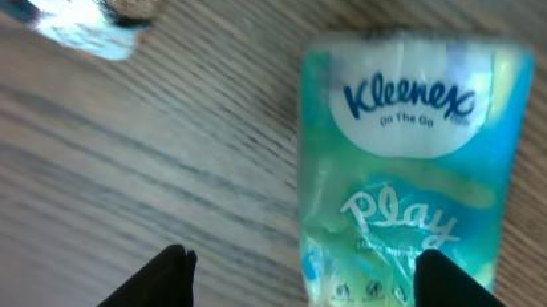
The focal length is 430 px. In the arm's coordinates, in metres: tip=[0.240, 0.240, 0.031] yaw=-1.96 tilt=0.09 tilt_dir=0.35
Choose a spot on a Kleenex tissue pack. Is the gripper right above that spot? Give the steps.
Kleenex tissue pack: at (414, 97)
Spot straight below the gripper: (320, 209)
Gap right in the image ≈ 0.023 m
Gap up in the image ≈ 0.032 m
Image right, in the arm's axes = (cos(yaw), sin(yaw)) = (cos(-1.96), sin(-1.96)) = (-0.379, -0.925)
Image up, in the arm's axes = (-sin(yaw), cos(yaw)) = (0.925, -0.379)
Move = gap right × image right + gap up × image up = 0.023 × (-0.379, -0.925) + 0.032 × (0.925, -0.379) = (0.021, -0.033) m
New position = tip + move = (0.240, 0.240) + (0.021, -0.033) = (0.261, 0.207) m
Distance to move = √(0.021² + (-0.033)²) = 0.039 m
Lined up (within 0.02 m)? 0.039 ≥ 0.02, so no
